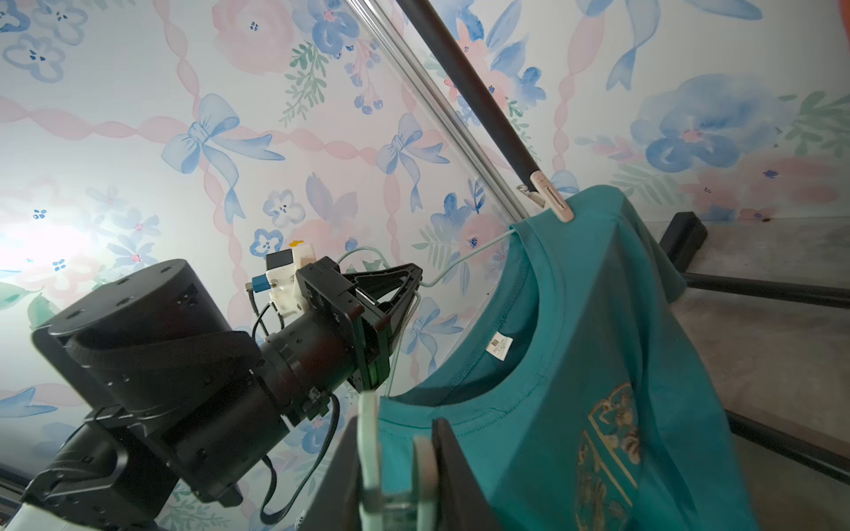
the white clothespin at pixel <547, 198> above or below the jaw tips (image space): Above.
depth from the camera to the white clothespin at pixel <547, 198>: 295 millimetres.
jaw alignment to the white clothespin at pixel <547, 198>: Right by 137 millimetres, up by 13 millimetres.
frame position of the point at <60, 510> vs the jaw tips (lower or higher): Lower.
